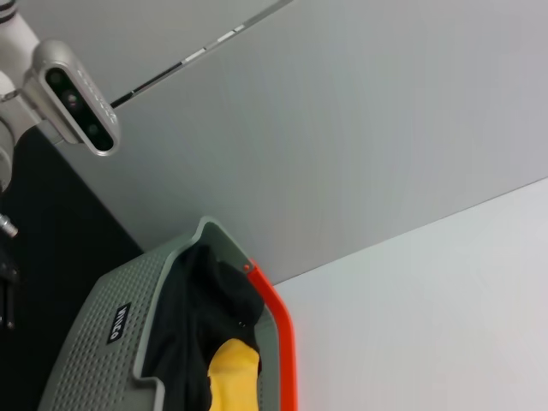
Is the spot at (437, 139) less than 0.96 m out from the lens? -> Yes.
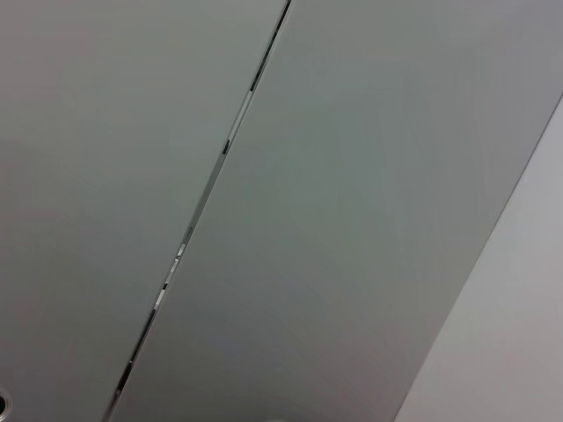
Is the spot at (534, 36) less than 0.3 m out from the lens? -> No.
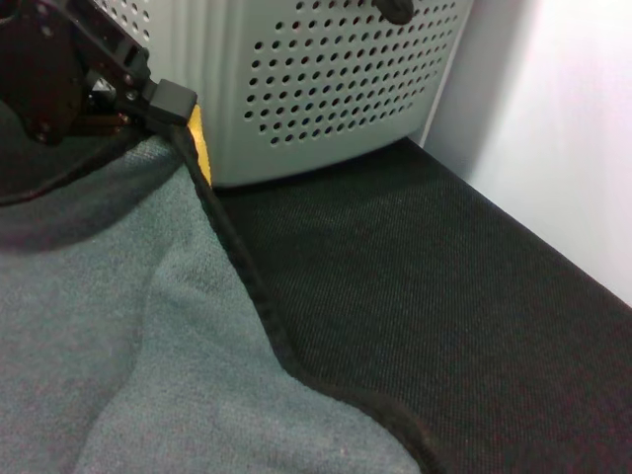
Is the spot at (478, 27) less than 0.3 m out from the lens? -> No.
